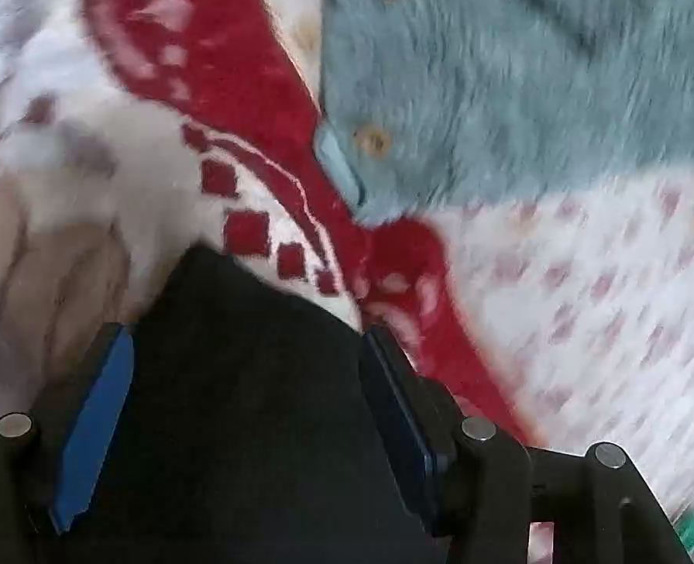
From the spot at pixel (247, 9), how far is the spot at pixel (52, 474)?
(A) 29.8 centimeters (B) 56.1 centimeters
A
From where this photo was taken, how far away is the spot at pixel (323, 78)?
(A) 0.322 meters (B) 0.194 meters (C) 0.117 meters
A
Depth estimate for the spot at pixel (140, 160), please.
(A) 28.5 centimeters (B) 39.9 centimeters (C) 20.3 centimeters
C
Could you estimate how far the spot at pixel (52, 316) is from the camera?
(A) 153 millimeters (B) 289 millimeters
A
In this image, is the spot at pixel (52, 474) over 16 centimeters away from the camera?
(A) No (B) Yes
A
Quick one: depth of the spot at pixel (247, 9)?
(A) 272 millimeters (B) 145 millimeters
A
